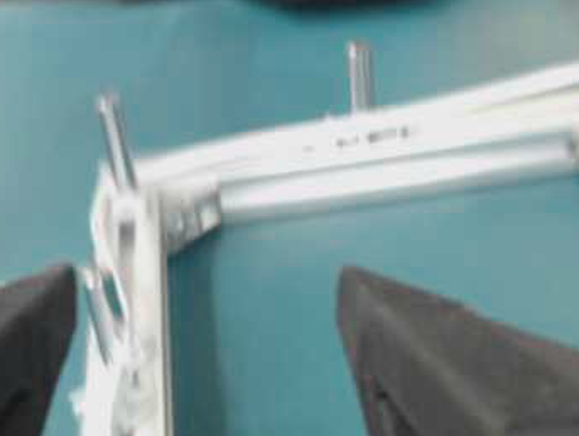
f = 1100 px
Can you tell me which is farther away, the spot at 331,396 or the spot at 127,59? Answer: The spot at 127,59, by depth.
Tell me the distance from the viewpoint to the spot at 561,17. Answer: 691 millimetres.
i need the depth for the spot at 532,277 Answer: Somewhere near 469 millimetres.
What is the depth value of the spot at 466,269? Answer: Somewhere near 480 millimetres.
